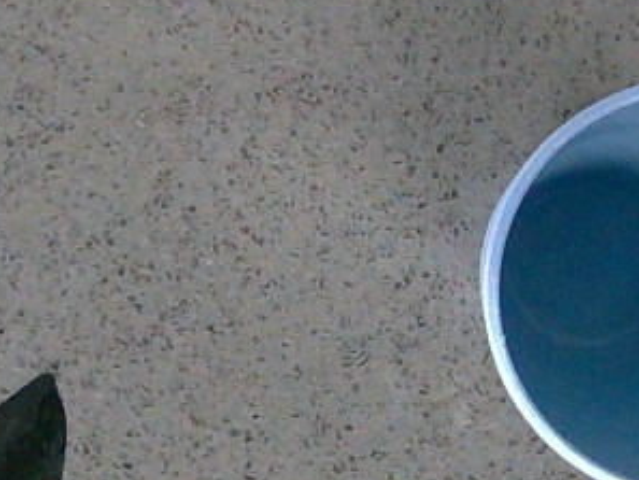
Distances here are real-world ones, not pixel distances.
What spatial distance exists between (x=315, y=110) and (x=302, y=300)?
5.9 cm

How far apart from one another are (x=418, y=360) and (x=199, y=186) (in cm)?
8.7

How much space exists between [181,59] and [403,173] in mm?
79

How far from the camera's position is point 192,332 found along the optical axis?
27.0 cm

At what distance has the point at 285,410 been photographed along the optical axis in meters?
0.267

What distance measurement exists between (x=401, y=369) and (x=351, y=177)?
6.1 cm

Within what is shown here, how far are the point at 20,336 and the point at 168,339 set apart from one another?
0.048 m

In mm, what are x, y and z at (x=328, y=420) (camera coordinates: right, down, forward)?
(3, 55, 265)

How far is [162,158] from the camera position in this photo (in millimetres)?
271

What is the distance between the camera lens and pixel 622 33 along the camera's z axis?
0.856 feet

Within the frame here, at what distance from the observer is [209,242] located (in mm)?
270

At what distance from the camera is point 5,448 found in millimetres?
84

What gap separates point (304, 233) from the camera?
0.877 feet

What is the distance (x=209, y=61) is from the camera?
271 millimetres

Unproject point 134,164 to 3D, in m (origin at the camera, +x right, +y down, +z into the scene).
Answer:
(-0.058, -0.024, 0.272)

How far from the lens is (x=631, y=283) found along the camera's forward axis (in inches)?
10.12

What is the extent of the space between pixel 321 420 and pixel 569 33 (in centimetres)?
14.2

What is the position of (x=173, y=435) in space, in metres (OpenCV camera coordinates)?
(-0.046, 0.061, 0.269)
